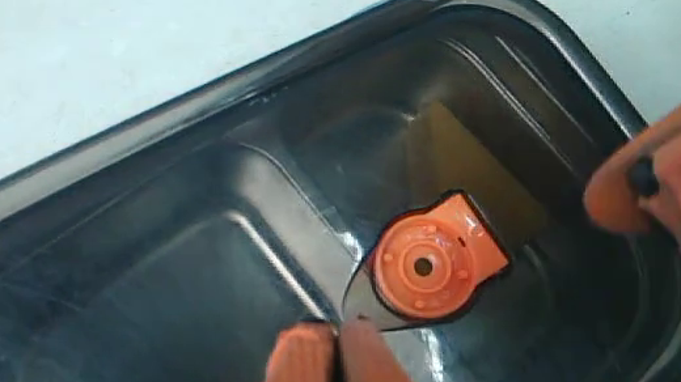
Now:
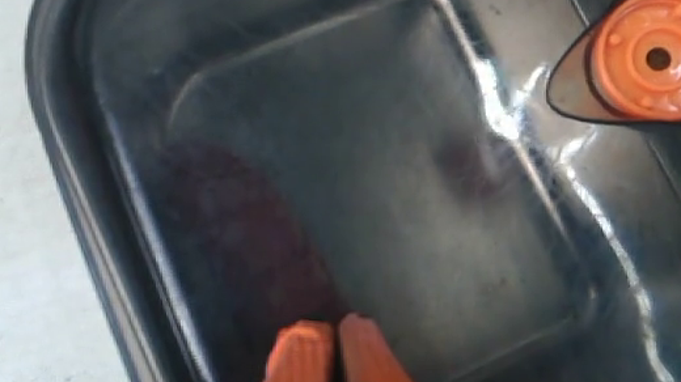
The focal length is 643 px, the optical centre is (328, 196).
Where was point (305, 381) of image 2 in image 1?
on the gripper
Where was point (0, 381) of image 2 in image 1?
out of view
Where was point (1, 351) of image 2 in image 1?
out of view
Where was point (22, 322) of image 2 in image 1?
out of view
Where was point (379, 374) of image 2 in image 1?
on the gripper
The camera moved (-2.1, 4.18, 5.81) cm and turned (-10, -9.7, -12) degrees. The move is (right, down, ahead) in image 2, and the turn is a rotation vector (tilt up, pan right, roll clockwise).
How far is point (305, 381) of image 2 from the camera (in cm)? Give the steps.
In image 1: it moves with the camera, so can't triangulate
Depth ≈ 9.2 cm
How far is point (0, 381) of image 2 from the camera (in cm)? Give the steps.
In image 1: out of view, so can't triangulate
Depth ≈ 16.7 cm
